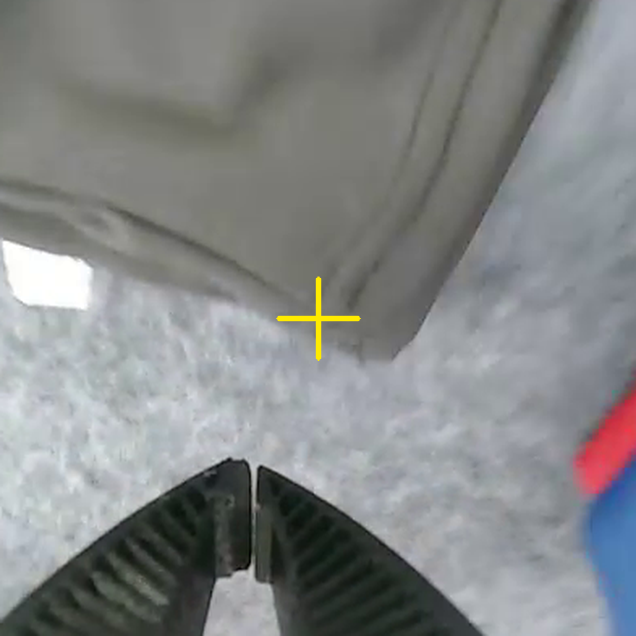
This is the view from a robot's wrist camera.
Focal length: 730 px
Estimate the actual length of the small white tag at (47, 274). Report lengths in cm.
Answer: Around 2.0 cm long.
